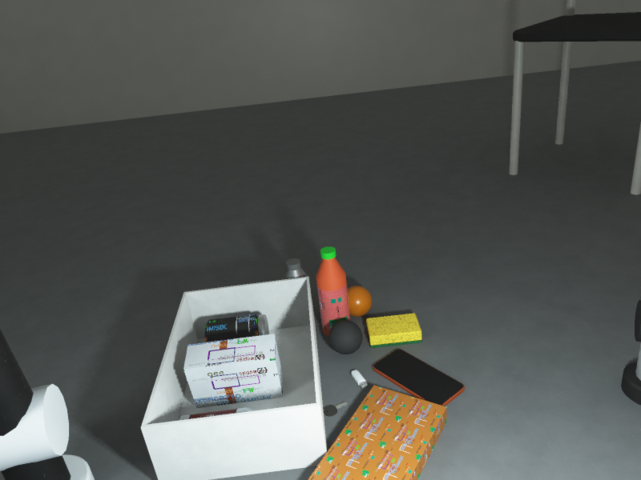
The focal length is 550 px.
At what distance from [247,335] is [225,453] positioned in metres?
0.277

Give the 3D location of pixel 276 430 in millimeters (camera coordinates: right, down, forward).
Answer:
(-64, 282, 804)

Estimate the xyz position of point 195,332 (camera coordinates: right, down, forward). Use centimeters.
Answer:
(-26.6, 19.8, 116.7)

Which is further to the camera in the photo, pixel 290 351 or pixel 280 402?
pixel 290 351

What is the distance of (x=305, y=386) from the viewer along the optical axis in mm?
1001

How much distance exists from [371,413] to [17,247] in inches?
54.52

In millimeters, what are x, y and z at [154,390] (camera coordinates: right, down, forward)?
(-261, 236, 858)

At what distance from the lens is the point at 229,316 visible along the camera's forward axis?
115.5 centimetres

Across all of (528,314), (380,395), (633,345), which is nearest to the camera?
(380,395)

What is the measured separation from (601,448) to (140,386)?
0.804 m

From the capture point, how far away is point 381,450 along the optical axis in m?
0.812

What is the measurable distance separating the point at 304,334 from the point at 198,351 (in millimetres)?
262

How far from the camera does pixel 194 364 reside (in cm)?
93.1

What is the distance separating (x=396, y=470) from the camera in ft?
2.549

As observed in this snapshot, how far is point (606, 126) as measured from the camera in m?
2.225

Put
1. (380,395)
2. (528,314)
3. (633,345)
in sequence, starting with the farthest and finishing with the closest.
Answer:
(528,314), (633,345), (380,395)

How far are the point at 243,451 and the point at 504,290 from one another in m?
0.695

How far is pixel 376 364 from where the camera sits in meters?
1.028

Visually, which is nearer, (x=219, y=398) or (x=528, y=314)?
(x=219, y=398)

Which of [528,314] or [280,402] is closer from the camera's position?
[280,402]

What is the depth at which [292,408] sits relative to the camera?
788mm

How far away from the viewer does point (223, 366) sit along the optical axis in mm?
927

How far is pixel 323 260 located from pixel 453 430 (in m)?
0.394
